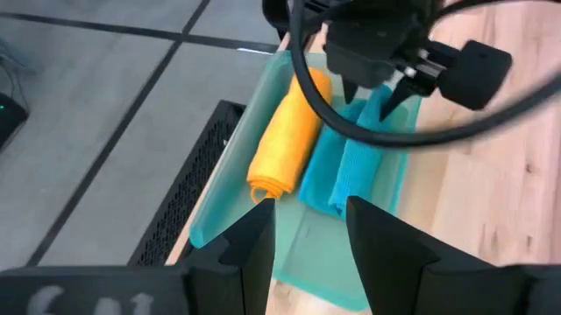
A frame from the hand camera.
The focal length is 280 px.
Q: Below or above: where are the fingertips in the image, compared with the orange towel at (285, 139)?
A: In the image, the fingertips are below the orange towel at (285, 139).
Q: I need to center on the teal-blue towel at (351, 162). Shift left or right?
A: The side of the gripper that the teal-blue towel at (351, 162) is on is the right.
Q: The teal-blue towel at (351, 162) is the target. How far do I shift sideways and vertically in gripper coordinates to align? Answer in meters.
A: In the gripper frame, pointing the fingers straight at the teal-blue towel at (351, 162) calls for a shift of 0.057 metres to the right and 0.042 metres down.
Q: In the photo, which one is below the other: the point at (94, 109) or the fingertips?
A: In the photo, the fingertips are below the point at (94, 109).
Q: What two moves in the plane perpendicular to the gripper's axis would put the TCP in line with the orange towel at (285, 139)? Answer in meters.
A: Aligning the claw with the orange towel at (285, 139) in the tool frame takes 0.008 metres to the left and 0.027 metres down.
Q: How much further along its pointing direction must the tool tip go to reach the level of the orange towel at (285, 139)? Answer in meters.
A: The remaining forward travel before the fingers are even with the orange towel at (285, 139) is 0.197 metres.
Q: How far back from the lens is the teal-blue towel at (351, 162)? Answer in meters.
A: The teal-blue towel at (351, 162) has a depth from the camera of 0.279 metres.
